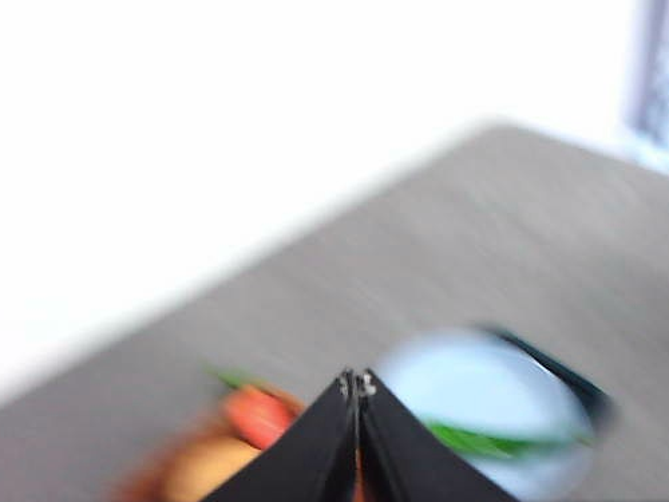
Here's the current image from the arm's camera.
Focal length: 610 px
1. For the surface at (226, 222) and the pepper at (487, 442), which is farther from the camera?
The surface at (226, 222).
